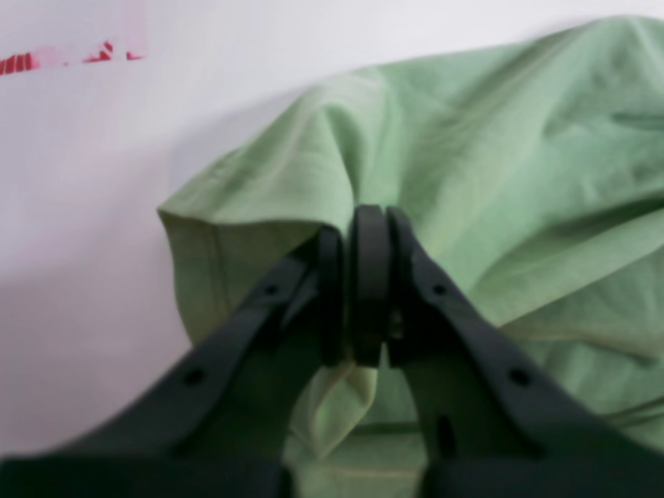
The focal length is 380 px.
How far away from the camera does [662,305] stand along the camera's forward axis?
13.0 centimetres

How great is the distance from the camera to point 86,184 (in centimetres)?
17.7

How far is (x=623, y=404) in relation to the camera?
0.432 ft

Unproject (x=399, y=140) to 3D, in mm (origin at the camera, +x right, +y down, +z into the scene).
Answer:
(27, -42, 146)

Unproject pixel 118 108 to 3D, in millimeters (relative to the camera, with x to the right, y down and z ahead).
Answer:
(-95, -63, 176)

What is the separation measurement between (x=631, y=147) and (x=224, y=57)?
0.174 m

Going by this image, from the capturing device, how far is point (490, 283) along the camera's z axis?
138 millimetres

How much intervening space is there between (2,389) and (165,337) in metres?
0.081

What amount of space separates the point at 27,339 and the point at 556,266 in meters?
0.227

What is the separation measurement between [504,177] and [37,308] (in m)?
0.208

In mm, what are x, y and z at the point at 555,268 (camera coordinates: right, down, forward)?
(84, 7, 134)

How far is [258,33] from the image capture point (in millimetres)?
168

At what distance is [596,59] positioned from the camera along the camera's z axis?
139mm

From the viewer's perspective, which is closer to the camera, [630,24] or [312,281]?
[312,281]

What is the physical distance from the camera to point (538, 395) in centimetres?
5.6

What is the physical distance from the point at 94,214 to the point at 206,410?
15.3 centimetres

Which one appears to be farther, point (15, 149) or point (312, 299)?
point (15, 149)

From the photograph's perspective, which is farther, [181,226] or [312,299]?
[181,226]

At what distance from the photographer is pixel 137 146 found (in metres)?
0.174

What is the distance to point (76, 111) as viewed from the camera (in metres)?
0.179

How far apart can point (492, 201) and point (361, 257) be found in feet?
0.250
